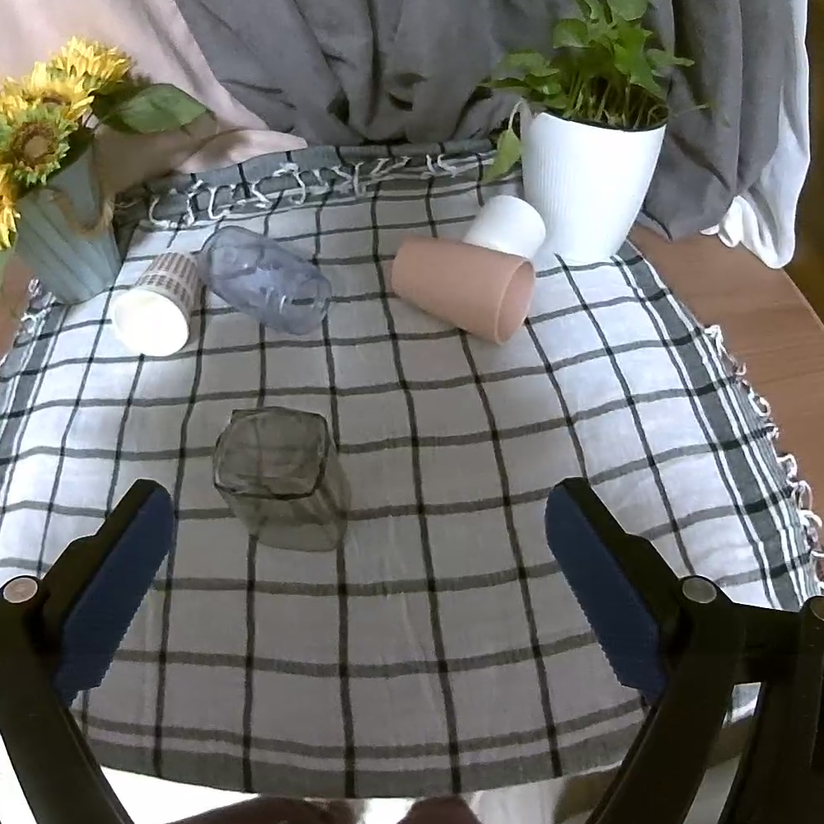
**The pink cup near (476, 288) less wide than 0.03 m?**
No

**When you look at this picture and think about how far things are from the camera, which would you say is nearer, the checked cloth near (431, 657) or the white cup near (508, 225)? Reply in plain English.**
Of the white cup near (508, 225) and the checked cloth near (431, 657), the one nearer the lens is the checked cloth.

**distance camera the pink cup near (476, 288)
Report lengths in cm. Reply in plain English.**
Measured from the camera, the pink cup near (476, 288) is 37.2 cm away.

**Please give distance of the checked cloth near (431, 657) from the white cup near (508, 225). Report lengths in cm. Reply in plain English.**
The distance from the checked cloth near (431, 657) to the white cup near (508, 225) is 34.4 cm.

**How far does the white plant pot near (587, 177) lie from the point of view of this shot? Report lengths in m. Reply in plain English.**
From the viewpoint of this photo, the white plant pot near (587, 177) is 0.387 m away.

